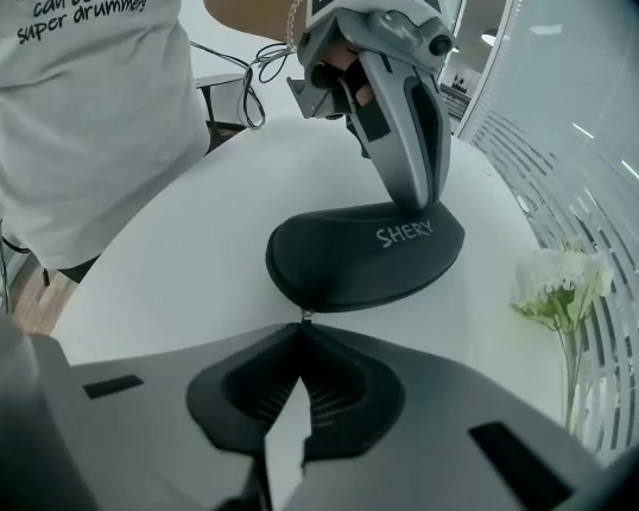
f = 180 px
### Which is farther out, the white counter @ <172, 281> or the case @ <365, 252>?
white counter

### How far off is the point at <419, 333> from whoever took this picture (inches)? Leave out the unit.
5.7

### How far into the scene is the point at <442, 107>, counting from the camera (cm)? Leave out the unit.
10.3

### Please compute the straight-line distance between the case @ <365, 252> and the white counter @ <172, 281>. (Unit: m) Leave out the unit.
0.167

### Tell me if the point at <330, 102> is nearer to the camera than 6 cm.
No.

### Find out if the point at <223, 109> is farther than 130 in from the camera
No.

